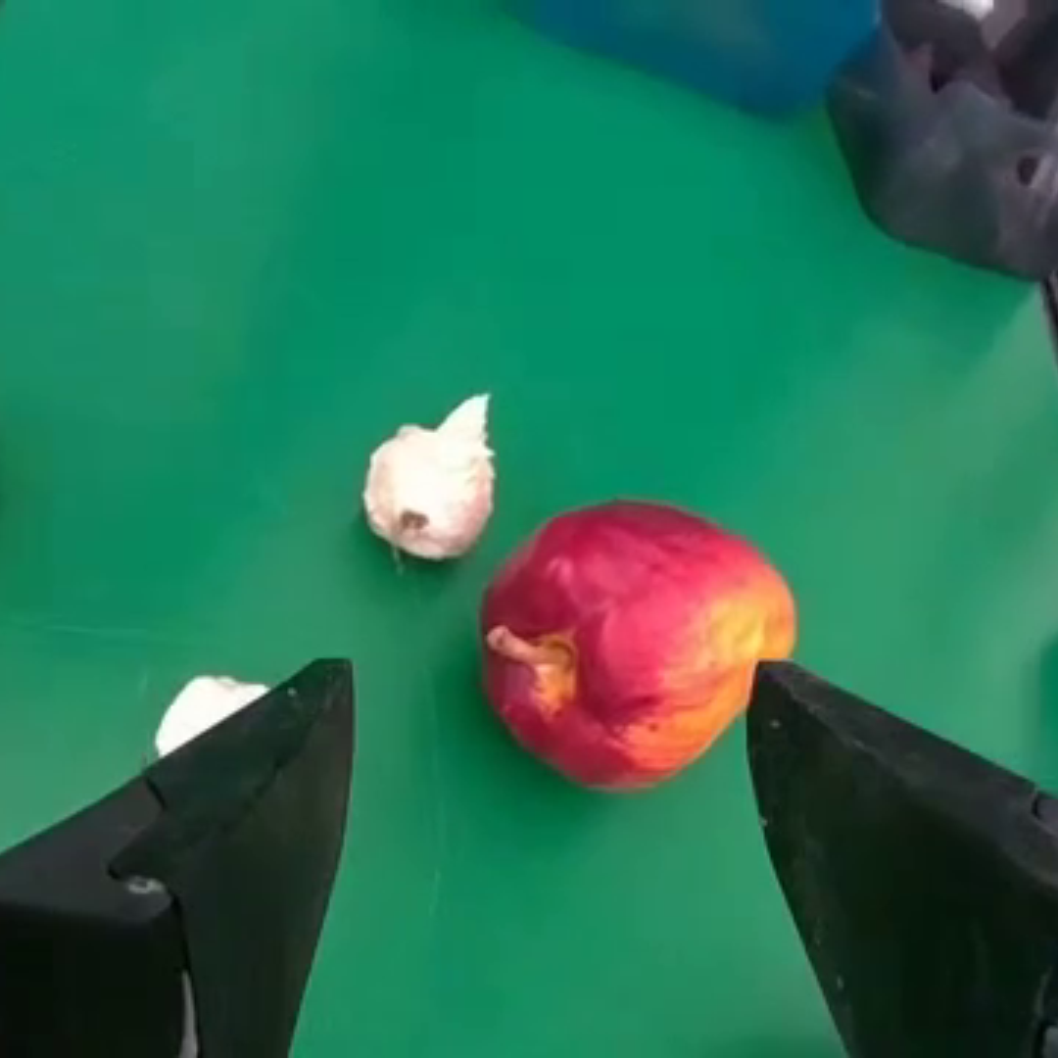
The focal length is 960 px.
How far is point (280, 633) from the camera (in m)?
0.279
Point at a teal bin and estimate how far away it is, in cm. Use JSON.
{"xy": [759, 54], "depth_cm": 51.9}
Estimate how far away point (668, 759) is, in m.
0.233
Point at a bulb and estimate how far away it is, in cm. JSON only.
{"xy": [433, 465], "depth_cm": 28.2}
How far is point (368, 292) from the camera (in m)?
0.366
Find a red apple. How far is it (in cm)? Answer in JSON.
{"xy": [636, 603], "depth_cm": 22.9}
